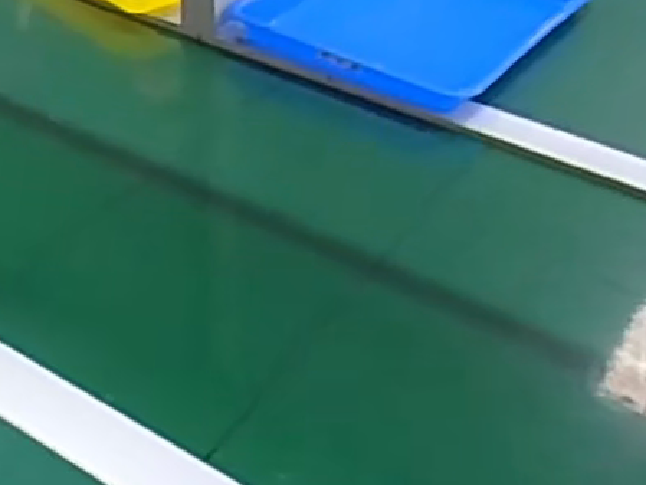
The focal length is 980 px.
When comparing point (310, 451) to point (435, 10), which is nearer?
point (310, 451)

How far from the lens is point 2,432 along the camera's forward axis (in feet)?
1.658

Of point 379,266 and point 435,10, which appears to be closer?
point 379,266

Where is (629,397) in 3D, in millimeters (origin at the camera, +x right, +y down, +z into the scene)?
(178, 90, 586)

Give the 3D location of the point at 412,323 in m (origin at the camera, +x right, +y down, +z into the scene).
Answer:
(0.056, 0.051, 0.628)

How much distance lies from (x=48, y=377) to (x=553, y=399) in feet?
0.982

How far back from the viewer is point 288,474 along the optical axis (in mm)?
625

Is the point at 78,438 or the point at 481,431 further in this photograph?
the point at 481,431

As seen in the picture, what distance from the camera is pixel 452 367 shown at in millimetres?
624

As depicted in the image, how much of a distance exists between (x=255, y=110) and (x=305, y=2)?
13.3 cm

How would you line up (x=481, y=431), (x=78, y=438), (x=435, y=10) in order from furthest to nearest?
(x=435, y=10) > (x=481, y=431) > (x=78, y=438)

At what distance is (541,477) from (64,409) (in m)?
0.286

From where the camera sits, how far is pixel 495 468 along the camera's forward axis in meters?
0.609

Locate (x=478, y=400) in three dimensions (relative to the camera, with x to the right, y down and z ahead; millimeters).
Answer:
(96, 98, 618)

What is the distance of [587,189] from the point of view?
74.7cm

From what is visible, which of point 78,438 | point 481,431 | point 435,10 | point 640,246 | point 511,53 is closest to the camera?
point 78,438

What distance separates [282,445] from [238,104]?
0.364 m

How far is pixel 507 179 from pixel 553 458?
0.804 ft

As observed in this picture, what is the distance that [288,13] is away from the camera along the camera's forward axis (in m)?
0.895

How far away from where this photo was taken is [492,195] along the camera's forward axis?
30.13 inches

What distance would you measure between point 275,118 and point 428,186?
17.3cm

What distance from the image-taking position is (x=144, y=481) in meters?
0.494

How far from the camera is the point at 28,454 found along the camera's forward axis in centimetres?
49.7
